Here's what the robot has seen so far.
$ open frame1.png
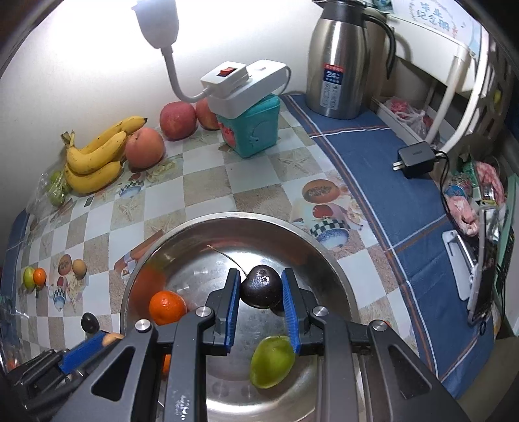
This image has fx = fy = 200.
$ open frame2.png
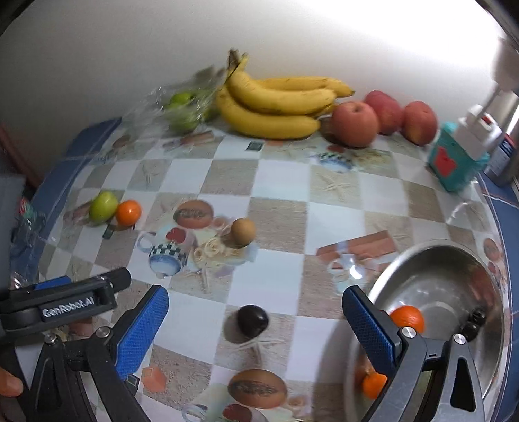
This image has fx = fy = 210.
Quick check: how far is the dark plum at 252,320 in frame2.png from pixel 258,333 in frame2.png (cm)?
1.4 cm

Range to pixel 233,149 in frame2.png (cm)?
30.0 cm

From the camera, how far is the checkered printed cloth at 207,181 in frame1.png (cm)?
27.3 cm

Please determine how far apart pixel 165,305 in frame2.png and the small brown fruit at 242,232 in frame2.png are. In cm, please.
11.3 cm

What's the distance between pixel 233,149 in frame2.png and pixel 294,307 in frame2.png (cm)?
22.7 cm

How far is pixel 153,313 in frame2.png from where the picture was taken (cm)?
8.6 cm

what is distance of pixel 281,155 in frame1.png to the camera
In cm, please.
29.2 cm

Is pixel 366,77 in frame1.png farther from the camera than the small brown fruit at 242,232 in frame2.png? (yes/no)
yes

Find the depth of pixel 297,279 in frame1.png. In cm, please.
20.0 cm

